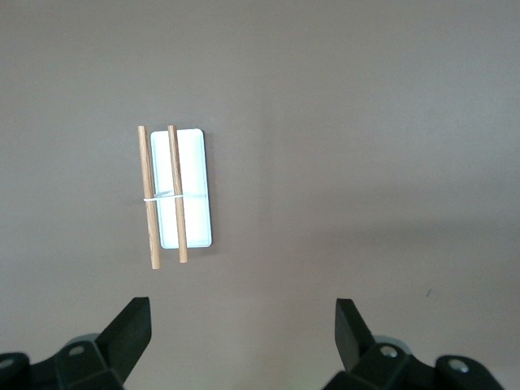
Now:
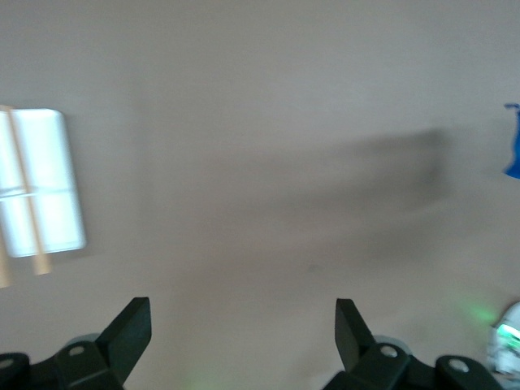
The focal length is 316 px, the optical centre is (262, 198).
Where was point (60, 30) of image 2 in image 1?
[210, 66]
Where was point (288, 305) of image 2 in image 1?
[399, 329]
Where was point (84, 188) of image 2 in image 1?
[217, 194]
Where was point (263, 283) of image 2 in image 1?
[373, 300]
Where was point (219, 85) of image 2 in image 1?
[338, 104]
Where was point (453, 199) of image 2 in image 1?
out of view
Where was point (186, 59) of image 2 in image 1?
[308, 82]
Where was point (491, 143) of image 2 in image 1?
out of view
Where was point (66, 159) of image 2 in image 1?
[205, 170]
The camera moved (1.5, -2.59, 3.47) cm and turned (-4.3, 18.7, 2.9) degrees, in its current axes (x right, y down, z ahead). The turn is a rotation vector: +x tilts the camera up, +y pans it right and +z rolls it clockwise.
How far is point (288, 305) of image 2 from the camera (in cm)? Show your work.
Same point in image 1: (399, 329)
Lens distortion: small
Without the rotation = (399, 329) rotated by (4.3, -18.7, -2.9) degrees = (291, 289)
Disparity in y = 289 - 305 = -16 px
Pixels from centre = 289 - 198 = 91 px
Depth = (focal length * move down - pixels from centre * move ahead) / disparity = (316 * (-2.59) - 91 * 3.47) / (-16) = (-818.44 - 315.77) / (-16) = -1134.21 / (-16) = 70.9 cm
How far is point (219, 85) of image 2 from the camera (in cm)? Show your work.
Same point in image 1: (338, 104)
Lens distortion: small
Without the rotation = (338, 104) rotated by (4.3, -18.7, -2.9) degrees = (228, 79)
Disparity in x = 228 - 219 = 9 px, too small to triangulate
Depth ≈ 58.5 cm
